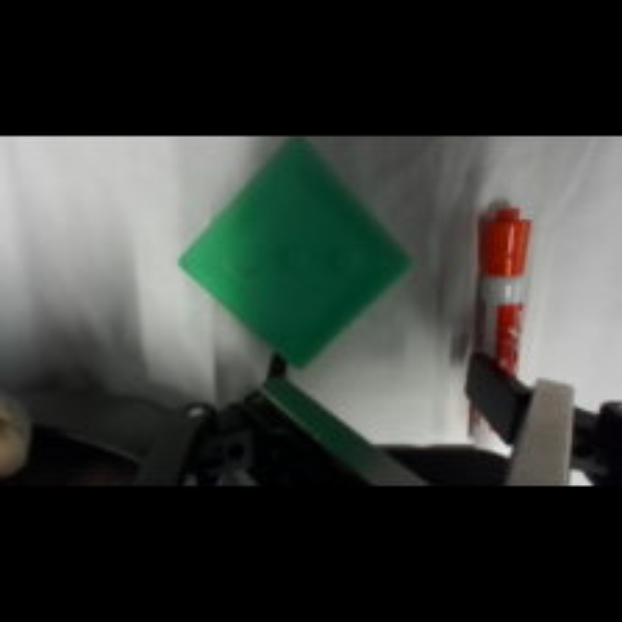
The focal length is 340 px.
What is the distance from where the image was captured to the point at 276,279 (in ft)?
0.36

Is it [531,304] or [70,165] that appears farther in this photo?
[531,304]

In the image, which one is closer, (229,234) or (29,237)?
(229,234)

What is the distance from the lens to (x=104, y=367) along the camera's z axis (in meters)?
0.17

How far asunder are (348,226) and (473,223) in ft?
0.28

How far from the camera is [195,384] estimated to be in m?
0.17

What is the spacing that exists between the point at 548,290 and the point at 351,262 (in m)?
0.12

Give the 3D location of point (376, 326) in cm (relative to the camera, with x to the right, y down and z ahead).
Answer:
(3.3, 0.6, 17.1)

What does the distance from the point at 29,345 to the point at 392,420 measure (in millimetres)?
189

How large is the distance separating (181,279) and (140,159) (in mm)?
54

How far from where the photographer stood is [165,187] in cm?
15.0

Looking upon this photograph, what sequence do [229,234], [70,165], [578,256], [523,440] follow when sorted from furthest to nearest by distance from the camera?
[578,256] > [70,165] > [229,234] > [523,440]

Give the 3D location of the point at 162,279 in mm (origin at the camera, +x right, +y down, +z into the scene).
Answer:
(-71, -17, 160)

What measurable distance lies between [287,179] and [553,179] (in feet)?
0.44

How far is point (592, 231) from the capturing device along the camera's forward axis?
0.16 meters

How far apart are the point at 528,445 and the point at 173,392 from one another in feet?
0.51

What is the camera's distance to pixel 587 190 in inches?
6.28

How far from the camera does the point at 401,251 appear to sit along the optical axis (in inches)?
4.33

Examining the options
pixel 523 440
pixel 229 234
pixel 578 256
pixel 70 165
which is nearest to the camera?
pixel 523 440

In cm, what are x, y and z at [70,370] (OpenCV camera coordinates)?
(-12.1, 2.8, 16.9)

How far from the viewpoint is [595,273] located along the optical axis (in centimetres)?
17.0

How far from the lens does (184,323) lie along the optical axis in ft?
0.54
